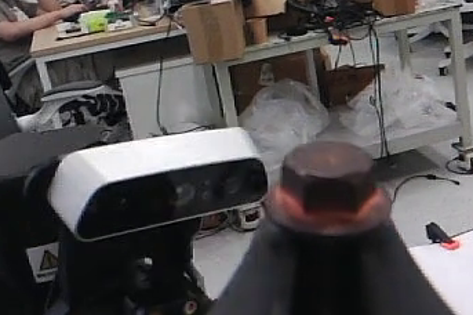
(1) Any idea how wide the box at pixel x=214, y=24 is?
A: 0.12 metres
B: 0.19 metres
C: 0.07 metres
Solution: B
